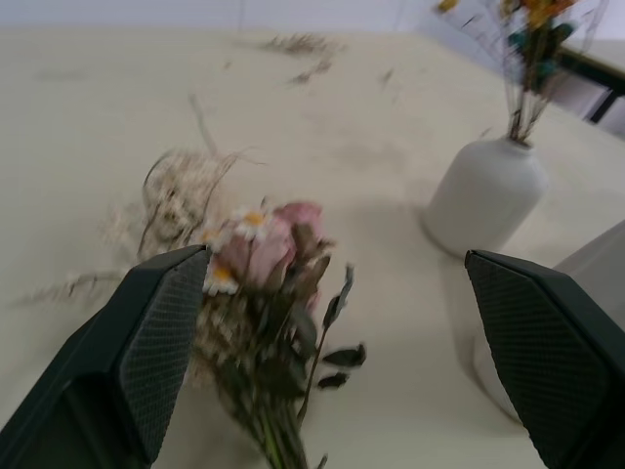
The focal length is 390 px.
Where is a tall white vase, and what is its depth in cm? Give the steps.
Pixel: (493, 183)
Edges: (449, 251), (520, 144)
Size in pixels = √((520 − 449)² + (251 − 144)²) = 128 px
Actual size ≈ 9.7 cm
Distance = focal length × actual size ÷ size in pixels = 390 × 9.7 ÷ 128 = 29.6 cm
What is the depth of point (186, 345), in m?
0.086
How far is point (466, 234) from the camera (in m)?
0.310
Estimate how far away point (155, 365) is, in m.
0.069
